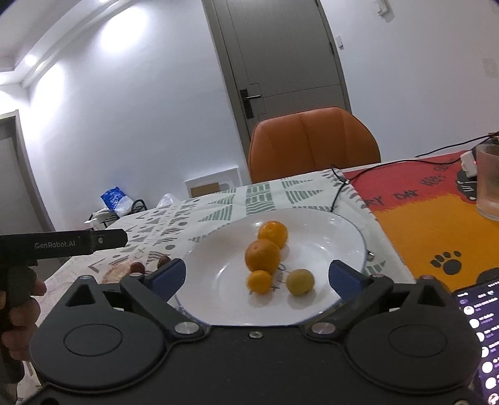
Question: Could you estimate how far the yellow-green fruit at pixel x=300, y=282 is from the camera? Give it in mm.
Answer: 210 millimetres

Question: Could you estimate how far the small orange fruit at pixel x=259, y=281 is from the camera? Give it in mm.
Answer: 226 millimetres

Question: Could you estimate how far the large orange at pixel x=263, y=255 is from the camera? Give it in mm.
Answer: 246 millimetres

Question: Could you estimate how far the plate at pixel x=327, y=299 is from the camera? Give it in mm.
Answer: 195 millimetres

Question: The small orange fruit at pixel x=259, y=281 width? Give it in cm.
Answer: 2.5 centimetres

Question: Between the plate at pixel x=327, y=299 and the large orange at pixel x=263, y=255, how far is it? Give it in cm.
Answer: 8.4 centimetres

